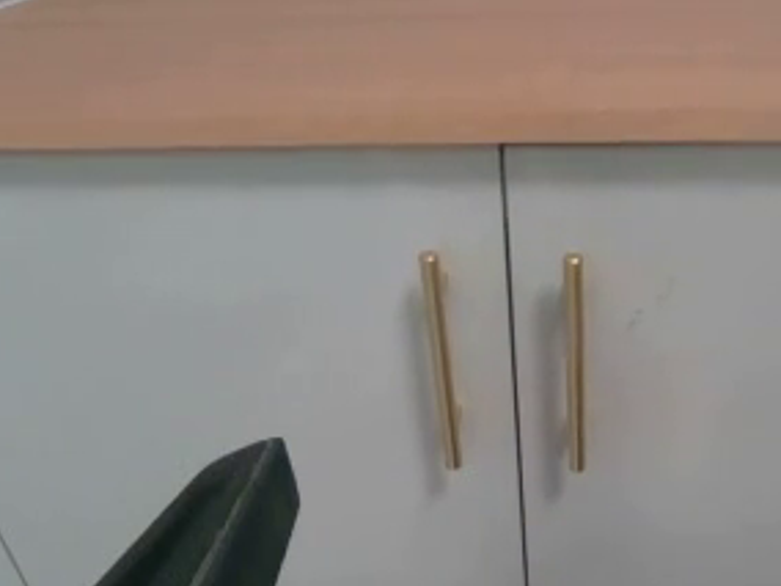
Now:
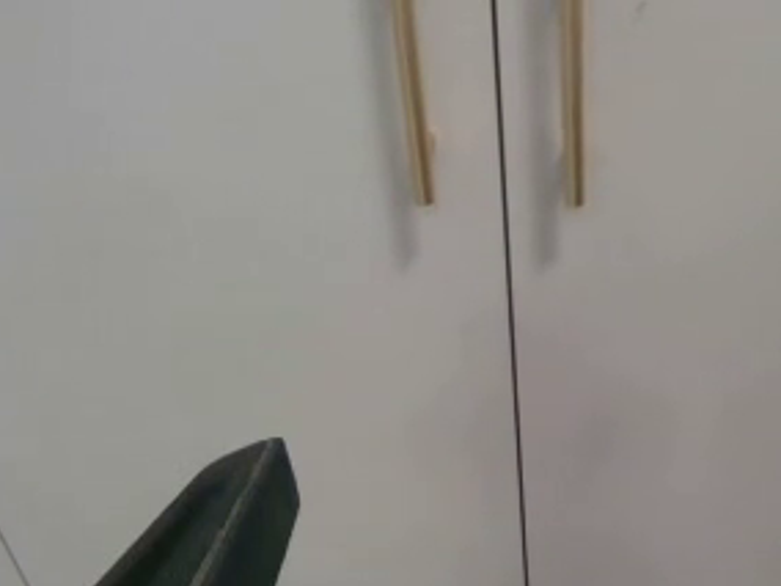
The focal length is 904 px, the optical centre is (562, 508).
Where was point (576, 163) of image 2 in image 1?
[578, 437]
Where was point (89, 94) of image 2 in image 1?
[175, 373]
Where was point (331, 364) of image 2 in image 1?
[370, 562]
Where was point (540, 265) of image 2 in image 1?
[547, 495]
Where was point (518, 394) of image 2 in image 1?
[528, 585]
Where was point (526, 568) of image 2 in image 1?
out of view
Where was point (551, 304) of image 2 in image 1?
[557, 522]
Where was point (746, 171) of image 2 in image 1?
[719, 431]
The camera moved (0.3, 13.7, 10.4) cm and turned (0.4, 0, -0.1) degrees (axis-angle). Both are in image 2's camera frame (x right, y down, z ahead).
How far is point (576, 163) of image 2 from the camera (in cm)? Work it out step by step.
Match in image 1: (578, 437)
Lens distortion: small
Corrected for the turn = (578, 437) rotated by (-0.4, 0, 0.1) degrees = (578, 443)
Shift in y = 443 − 163 = 280 px
Pixels from centre = 443 − 508 = -65 px
Depth = (focal length × move down − pixels from centre × move ahead) / shift = (904 × 13.7 − (-65) × 10.4) / 280 = (12384.8 − (-676)) / 280 = 13060.8 / 280 = 46.6 cm
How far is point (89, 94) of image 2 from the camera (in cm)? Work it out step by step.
Match in image 1: (175, 373)
Lens distortion: small
Corrected for the turn = (175, 373) rotated by (-0.4, 0, 0.1) degrees = (176, 379)
Shift in y = 379 − 94 = 285 px
Pixels from centre = 379 − 508 = -129 px
Depth = (focal length × move down − pixels from centre × move ahead) / shift = (904 × 13.7 − (-129) × 10.4) / 285 = (12384.8 − (-1341.6)) / 285 = 13726.4 / 285 = 48.2 cm
